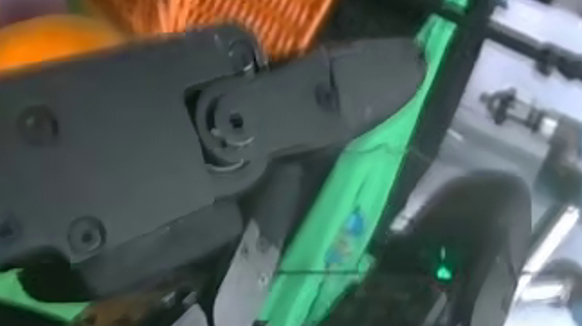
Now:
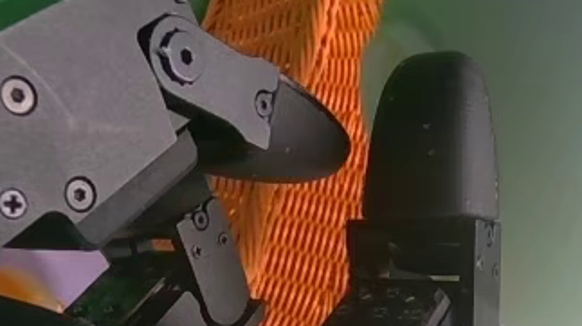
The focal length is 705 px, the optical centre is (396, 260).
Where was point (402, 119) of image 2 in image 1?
moved
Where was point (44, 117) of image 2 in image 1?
moved
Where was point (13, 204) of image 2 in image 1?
on the gripper
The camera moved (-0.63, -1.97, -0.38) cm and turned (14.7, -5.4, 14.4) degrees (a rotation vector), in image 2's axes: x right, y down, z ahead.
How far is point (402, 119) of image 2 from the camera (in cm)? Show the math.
Same point in image 1: it moved, so can't triangulate
Estimated depth ≈ 16.1 cm
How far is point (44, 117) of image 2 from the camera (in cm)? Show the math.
Same point in image 1: it moved, so can't triangulate
Estimated depth ≈ 9.6 cm
